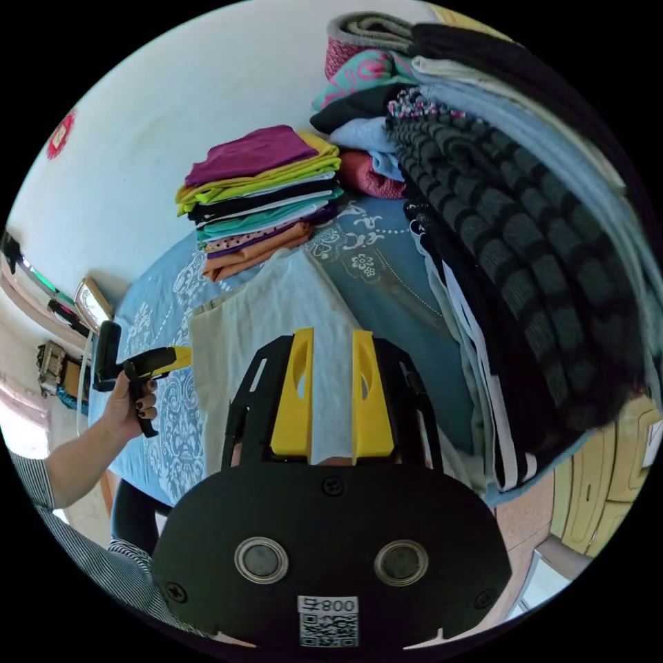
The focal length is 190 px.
Can you tell how far point [416, 268] is from the camera? 41 centimeters.
Where along the depth axis is point [319, 249], counting from the camera? 52 centimeters.
Seen from the camera, which is farther off, point [353, 192] or point [436, 389]? Point [353, 192].
Of point [496, 375] and point [447, 311], which is a longer way from the camera? Point [447, 311].
Tell me how far into the scene point [379, 277] sits, measured from the camera. 43 centimeters.
Straight-line distance, point [353, 192] to point [496, 375]? 69 centimeters.
